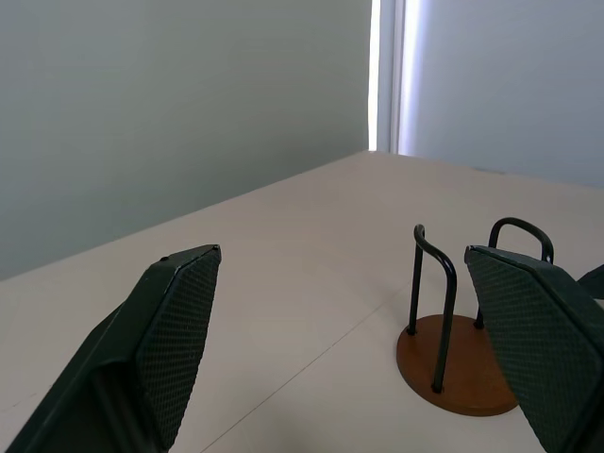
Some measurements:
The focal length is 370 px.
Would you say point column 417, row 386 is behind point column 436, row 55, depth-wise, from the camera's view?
no
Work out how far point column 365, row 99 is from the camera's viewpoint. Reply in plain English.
It's 96.0 cm away.
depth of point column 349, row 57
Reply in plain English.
89.3 cm from the camera.
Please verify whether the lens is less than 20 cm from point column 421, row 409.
no
